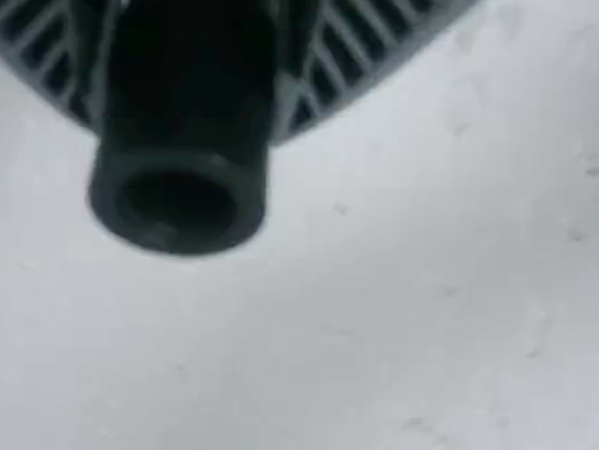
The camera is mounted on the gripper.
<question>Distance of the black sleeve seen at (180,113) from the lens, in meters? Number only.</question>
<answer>0.051</answer>
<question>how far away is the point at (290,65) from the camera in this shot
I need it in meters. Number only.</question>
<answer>0.058</answer>
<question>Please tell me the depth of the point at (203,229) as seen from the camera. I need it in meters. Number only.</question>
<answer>0.061</answer>
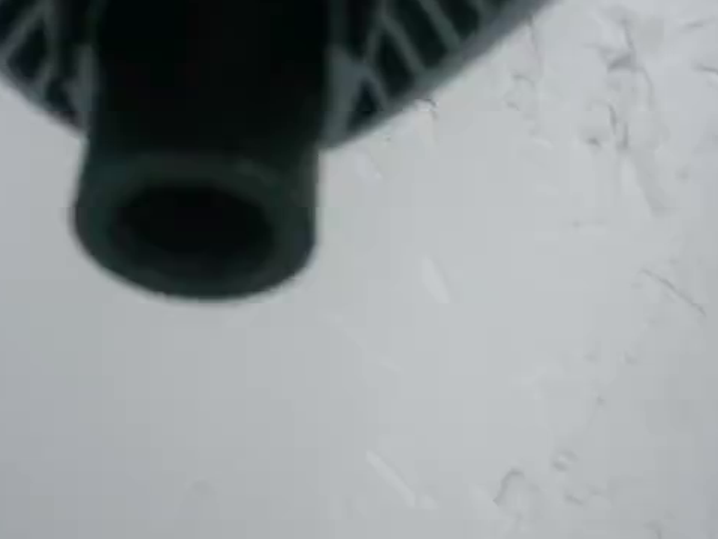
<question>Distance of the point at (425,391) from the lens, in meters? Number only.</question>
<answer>0.238</answer>
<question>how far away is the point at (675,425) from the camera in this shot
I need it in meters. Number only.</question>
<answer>0.238</answer>
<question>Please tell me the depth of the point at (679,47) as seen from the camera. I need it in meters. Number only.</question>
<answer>0.237</answer>
